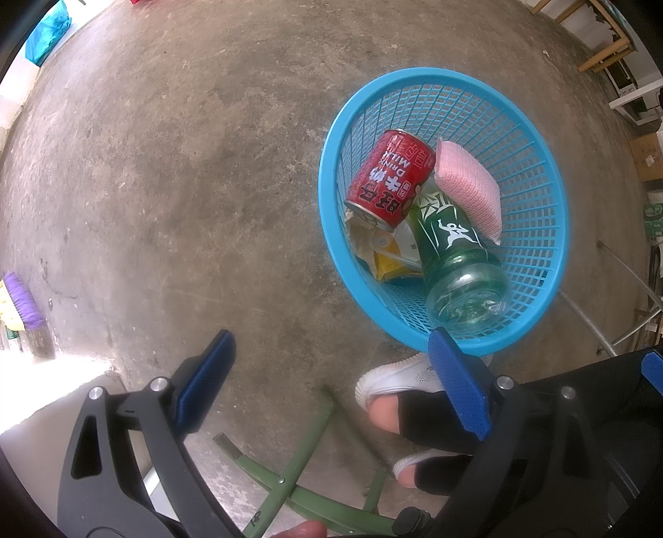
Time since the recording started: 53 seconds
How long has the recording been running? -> 53 seconds
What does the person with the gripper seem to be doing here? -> They seem to be putting items into, or taking them out of, a plastic basket.
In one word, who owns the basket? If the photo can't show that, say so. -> Unknown
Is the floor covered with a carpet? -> No, the floor is bare and looks like concrete.
Would the concrete floor @ (165, 186) be more than 600 mm from the camera in this shot? Yes or no? -> No
